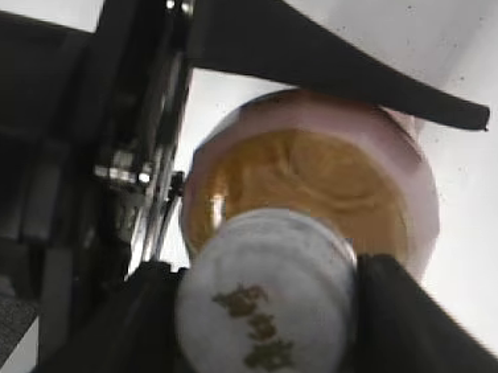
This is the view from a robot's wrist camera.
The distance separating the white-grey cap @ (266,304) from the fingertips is 0.8 inches.
